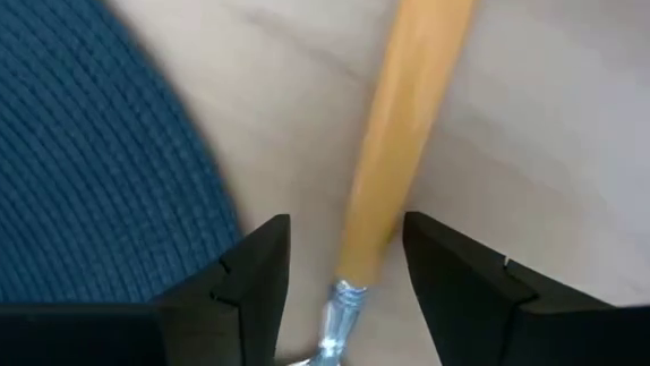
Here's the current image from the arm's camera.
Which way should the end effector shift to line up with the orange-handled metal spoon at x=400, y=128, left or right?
right
